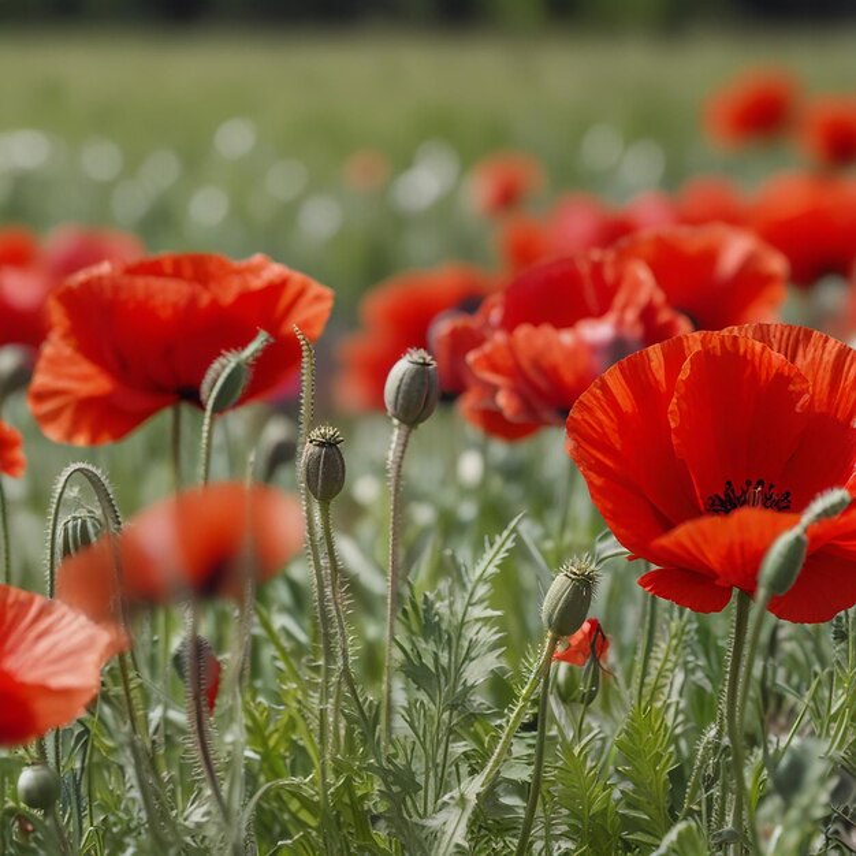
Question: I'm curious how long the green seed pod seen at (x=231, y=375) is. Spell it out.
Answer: One inch

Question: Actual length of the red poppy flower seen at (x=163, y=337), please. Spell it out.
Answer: Four inches

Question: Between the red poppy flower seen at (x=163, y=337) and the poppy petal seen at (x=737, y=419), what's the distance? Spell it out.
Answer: Eight inches

